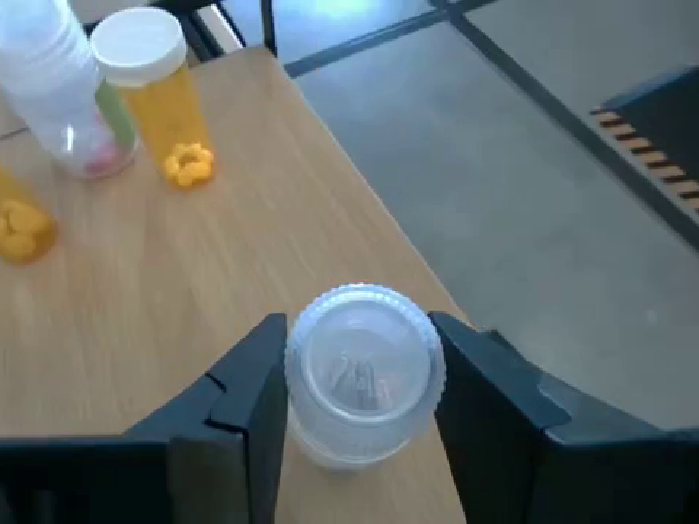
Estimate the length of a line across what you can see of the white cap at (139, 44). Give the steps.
Actual size ≈ 2.4 cm
Edges: (99, 60), (181, 29)
Size in the image = √((181 - 99)² + (60 - 29)²) = 88 px
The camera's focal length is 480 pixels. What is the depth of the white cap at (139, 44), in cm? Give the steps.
Depth = focal length × actual size / size in the image = 480 × 2.4 / 88 = 13.1 cm
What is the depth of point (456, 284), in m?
1.23
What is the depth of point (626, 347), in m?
1.15
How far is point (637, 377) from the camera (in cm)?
111.5
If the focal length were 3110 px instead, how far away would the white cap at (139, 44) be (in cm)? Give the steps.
Depth = focal length × actual size / size in the image = 3110 × 2.4 / 88 = 84.8 cm
